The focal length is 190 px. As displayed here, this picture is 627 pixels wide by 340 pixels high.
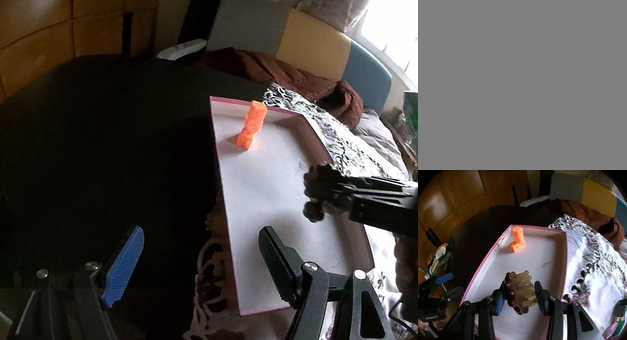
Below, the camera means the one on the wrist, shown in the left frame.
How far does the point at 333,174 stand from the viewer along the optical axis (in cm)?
15.1

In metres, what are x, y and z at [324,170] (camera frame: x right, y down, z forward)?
(0.113, 0.000, 0.160)

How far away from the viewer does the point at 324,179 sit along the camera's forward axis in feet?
0.514

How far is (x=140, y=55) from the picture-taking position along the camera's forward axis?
1.021 m

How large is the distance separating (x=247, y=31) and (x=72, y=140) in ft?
3.077

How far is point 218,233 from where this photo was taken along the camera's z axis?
16.9 centimetres

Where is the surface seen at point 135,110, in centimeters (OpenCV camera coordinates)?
(-12.0, -10.0, 28.1)

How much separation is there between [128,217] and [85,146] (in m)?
0.128

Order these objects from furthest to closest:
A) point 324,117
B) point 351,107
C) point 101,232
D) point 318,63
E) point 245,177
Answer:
1. point 318,63
2. point 351,107
3. point 324,117
4. point 245,177
5. point 101,232

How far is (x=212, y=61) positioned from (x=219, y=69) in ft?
0.250

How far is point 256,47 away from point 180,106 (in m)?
0.761

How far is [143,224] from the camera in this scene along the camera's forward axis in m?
0.164

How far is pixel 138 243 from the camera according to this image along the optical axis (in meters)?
0.100

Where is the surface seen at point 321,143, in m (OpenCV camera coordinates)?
(0.185, -0.045, 0.269)

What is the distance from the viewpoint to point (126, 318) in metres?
0.106

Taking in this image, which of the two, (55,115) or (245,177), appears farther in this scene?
(55,115)

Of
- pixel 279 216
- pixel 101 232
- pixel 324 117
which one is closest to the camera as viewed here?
pixel 101 232

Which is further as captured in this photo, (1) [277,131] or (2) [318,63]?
(2) [318,63]

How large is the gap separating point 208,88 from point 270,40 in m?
0.684

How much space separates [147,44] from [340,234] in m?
1.405

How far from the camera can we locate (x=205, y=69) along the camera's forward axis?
455mm

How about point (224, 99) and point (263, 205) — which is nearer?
point (263, 205)

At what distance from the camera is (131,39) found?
2.794 ft
